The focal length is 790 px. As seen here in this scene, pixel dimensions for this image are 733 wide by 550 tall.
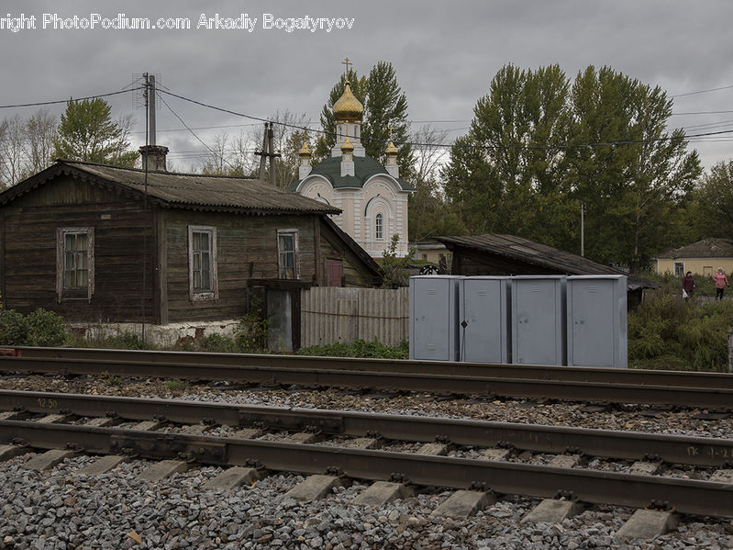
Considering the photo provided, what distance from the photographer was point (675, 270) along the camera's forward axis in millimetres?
77093

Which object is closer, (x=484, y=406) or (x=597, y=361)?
(x=484, y=406)

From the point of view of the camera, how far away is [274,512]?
5812mm

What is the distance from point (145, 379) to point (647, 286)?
11.8 m

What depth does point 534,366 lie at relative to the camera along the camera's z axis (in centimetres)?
1094

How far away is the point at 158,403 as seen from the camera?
8.93 meters

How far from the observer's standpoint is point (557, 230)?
6295 cm

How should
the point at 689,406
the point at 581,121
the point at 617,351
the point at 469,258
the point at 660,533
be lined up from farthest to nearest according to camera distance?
the point at 581,121 → the point at 469,258 → the point at 617,351 → the point at 689,406 → the point at 660,533

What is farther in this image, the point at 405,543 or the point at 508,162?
the point at 508,162

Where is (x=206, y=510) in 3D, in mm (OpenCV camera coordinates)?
(-1191, 1759, 5916)

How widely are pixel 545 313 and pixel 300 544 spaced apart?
28.0ft

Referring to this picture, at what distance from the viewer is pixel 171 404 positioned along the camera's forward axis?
29.2 feet

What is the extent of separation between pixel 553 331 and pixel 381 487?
7389 millimetres

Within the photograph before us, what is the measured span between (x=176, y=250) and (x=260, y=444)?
42.1 feet

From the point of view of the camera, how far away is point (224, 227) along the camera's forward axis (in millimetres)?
20488

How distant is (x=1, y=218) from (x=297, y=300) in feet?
28.6

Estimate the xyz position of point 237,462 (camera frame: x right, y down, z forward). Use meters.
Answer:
(-1.16, 1.68, 7.10)

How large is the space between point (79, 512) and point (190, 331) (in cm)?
1335

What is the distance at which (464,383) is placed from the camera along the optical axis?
10212mm

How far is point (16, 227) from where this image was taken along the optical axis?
20.7 m

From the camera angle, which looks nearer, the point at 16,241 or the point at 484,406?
the point at 484,406

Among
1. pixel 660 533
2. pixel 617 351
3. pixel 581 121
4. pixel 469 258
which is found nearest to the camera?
pixel 660 533

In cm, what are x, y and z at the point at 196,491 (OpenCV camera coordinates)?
(-137, 174, 638)
